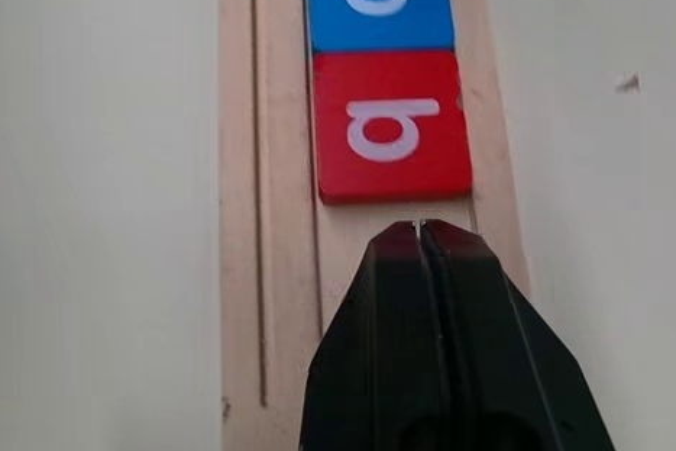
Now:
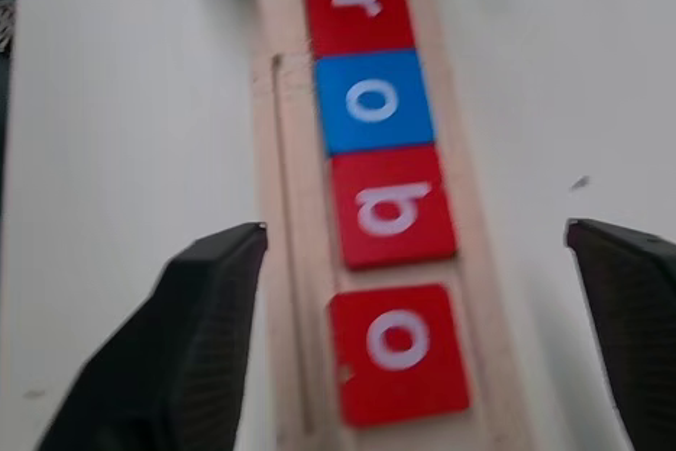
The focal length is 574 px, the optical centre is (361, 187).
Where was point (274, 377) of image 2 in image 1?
[224, 331]
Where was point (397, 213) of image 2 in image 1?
[396, 135]
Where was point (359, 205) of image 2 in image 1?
[348, 120]
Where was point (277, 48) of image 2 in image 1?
out of view
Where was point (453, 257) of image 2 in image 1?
[466, 196]
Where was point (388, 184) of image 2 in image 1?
[388, 97]
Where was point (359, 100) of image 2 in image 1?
out of view
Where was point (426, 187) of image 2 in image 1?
[436, 105]
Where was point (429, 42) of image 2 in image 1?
out of view
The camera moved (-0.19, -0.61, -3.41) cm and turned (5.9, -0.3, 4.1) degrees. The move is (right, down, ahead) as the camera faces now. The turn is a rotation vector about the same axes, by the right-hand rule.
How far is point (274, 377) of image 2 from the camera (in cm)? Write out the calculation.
Match in image 1: (224, 331)
Lens distortion: small
Without the rotation = (224, 331) rotated by (-5.9, 0.3, -4.1) degrees = (236, 405)
Shift in x = 236 − 274 = -38 px
Pixels from centre = 236 − 361 = -125 px
Depth = (focal length × move right − pixels from centre × move ahead) / shift = (574 × (-0.19) − (-125) × (-3.41)) / (-38) = (-109.06 − 426.25) / (-38) = -535.31 / (-38) = 14.1 cm
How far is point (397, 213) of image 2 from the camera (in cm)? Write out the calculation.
Match in image 1: (396, 135)
Lens distortion: small
Without the rotation = (396, 135) rotated by (-5.9, 0.3, -4.1) degrees = (397, 192)
Shift in y = 192 − 213 = -21 px
Pixels from centre = 192 − 187 = 5 px
Depth = (focal length × move down − pixels from centre × move ahead) / shift = (574 × (-0.61) − 5 × (-3.41)) / (-21) = (-350.14 − (-17.05)) / (-21) = -333.09 / (-21) = 15.9 cm
